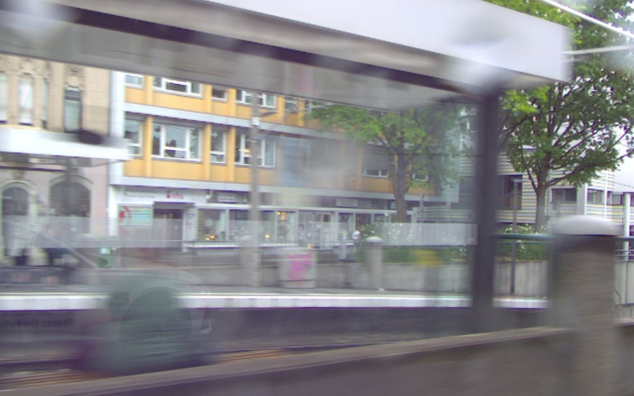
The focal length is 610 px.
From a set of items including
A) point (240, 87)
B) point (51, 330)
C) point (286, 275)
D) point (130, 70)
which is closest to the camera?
point (130, 70)

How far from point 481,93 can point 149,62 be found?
2.50m

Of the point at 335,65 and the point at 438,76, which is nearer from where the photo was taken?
the point at 335,65

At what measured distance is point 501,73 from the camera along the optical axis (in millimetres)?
5007

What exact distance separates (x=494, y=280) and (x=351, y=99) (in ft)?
7.01

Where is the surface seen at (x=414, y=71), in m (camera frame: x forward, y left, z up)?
(4.48, -0.65, 0.84)

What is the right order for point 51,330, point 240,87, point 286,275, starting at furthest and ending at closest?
point 286,275 > point 51,330 > point 240,87

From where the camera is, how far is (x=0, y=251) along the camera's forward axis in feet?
8.47

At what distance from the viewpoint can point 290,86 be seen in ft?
17.6

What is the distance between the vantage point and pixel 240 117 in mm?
33152

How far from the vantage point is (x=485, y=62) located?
4656 mm

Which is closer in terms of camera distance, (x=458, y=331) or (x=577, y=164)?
(x=458, y=331)

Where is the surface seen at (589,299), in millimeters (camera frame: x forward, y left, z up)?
(4861, -1970, -729)

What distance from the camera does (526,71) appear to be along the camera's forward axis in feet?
16.1

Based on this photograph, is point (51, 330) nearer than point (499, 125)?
No

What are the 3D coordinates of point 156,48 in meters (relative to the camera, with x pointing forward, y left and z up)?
(3.23, 0.87, 0.78)

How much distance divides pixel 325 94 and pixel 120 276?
295cm

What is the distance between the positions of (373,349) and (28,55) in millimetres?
10449

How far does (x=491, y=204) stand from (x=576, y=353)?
121 centimetres

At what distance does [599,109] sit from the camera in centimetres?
4004

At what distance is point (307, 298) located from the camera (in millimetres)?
14350

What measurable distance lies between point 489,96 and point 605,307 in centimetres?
172

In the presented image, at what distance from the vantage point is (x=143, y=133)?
95.6ft
